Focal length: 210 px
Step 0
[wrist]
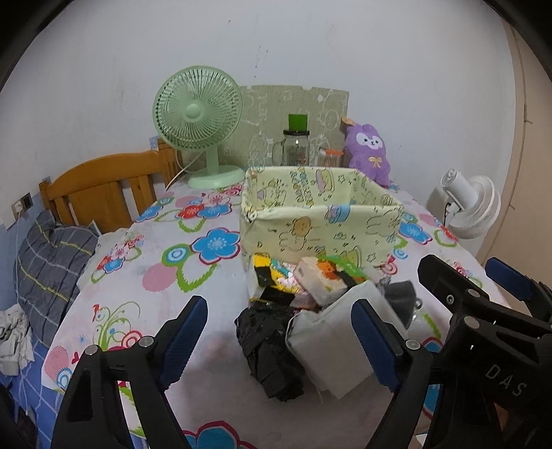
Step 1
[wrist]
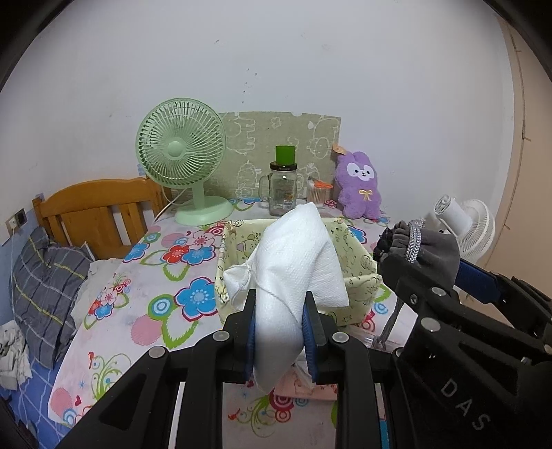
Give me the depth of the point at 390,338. 10.0 inches.
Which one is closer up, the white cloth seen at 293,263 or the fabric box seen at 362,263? The white cloth.
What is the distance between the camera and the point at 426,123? 21.7 inches.
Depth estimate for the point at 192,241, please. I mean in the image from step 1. 18.1 inches.
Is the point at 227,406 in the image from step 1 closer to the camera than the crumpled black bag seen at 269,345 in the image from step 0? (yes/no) No.
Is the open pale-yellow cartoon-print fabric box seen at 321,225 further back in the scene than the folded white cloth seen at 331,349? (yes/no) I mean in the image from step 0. Yes.
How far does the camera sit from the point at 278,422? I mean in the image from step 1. 6.5 inches.
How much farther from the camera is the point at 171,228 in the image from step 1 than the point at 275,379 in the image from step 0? 14.6 inches.
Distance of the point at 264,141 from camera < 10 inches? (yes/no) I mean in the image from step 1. No.
